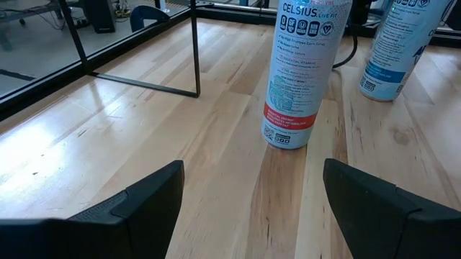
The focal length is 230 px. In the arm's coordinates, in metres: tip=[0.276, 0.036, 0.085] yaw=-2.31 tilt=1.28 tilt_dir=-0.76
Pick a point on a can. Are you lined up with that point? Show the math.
Can: pixel (405, 32)
Spot straight below the gripper: below the picture
Error right in the picture: about 0.209 m
Error up in the picture: about 0.231 m
Picture right, in the arm's axes = (cos(yaw), sin(yaw)) = (cos(-2.31), sin(-2.31)) = (-0.674, -0.739)
Picture up, in the arm's axes = (-sin(yaw), cos(yaw)) = (0.739, -0.674)
Move = error right * picture right + error up * picture up = 0.209 * (-0.674, -0.739) + 0.231 * (0.739, -0.674) = (0.030, -0.310) m
New position = tip + move = (0.276, 0.036) + (0.030, -0.310) = (0.306, -0.274) m
Length of the move = sqrt(0.030^2 + (-0.310)^2) = 0.311 m
Lined up (within 0.02 m)? 0.311 >= 0.02, so no
